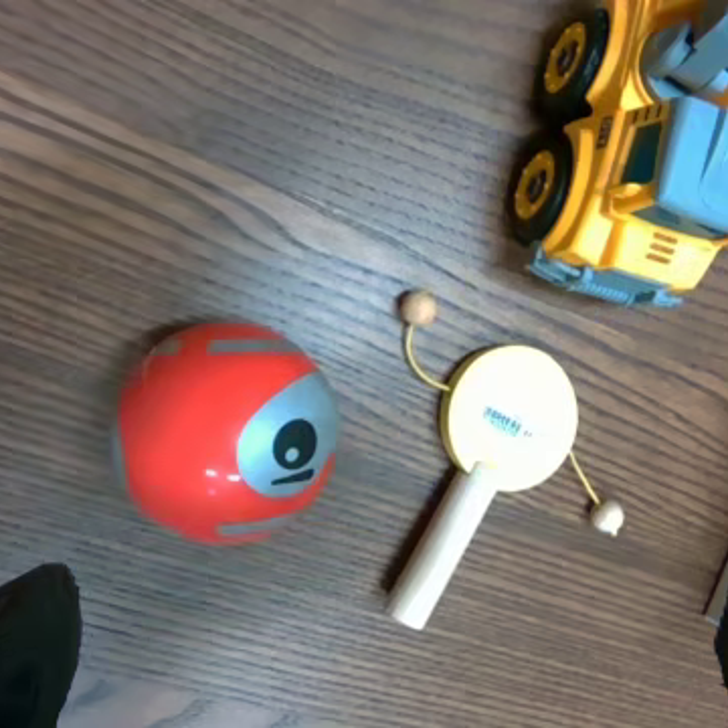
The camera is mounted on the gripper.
Input: Laying a cloth over one half of the frame, right or left, which half leaves the red ball uncovered? Return JSON.
Output: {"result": "right"}
Input: Suppose the red ball and the yellow toy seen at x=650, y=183 swapped positions. From the camera's view, which side of the red ball would the yellow toy sit on, left or right? Return JSON.
Output: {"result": "left"}
Input: Would it be wrong to say the yellow toy is in the left half of the picture? Return JSON.
Output: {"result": "yes"}
